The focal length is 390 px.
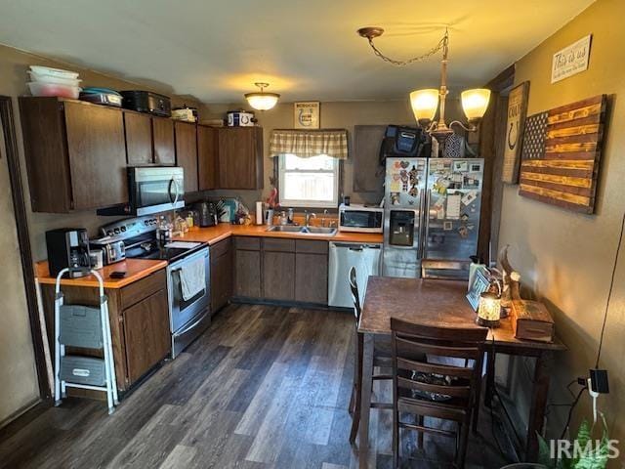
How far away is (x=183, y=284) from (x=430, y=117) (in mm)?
2400

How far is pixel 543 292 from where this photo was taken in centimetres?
227

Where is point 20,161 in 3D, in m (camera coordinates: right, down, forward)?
(-1.91, -0.48, 2.54)

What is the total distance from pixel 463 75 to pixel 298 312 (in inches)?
114

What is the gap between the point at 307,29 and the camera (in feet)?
7.02

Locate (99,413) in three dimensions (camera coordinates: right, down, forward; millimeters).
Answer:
(-1455, 1222, 2650)

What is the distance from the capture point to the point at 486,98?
2.08m

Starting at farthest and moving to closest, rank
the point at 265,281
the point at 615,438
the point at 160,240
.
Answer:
the point at 265,281 > the point at 160,240 > the point at 615,438

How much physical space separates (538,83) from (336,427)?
8.29ft

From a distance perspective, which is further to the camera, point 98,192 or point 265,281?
point 265,281

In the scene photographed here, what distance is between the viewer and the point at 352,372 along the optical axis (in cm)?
319

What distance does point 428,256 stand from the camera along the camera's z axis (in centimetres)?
406

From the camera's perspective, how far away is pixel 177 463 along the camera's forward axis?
2211 mm

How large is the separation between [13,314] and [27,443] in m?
0.81

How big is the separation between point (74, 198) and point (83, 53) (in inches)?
39.0

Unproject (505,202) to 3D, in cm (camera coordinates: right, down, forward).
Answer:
(148, -24, 297)

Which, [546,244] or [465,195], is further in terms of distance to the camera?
[465,195]

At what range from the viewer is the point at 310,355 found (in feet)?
11.4

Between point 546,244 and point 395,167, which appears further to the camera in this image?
point 395,167

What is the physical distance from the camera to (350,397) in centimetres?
285

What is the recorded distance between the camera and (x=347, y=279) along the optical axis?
169 inches

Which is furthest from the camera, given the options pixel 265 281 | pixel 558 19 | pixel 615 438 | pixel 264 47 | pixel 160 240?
pixel 265 281

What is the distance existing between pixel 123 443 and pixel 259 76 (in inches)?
113
